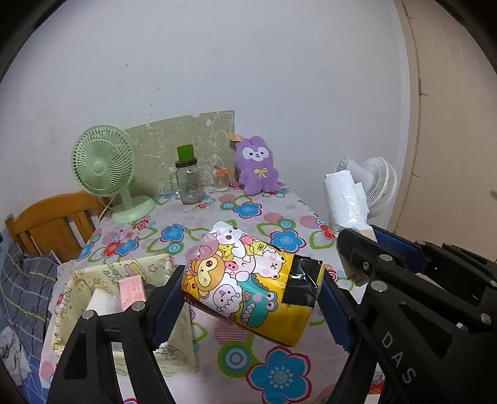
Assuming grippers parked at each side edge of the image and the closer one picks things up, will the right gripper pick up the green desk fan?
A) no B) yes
A
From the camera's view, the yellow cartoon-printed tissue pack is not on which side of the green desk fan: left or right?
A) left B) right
A
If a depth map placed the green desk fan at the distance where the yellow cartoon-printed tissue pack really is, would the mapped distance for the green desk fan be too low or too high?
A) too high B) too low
B
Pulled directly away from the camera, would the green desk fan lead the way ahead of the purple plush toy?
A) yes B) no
B
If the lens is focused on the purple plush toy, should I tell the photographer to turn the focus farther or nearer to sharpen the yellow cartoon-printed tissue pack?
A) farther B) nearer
B
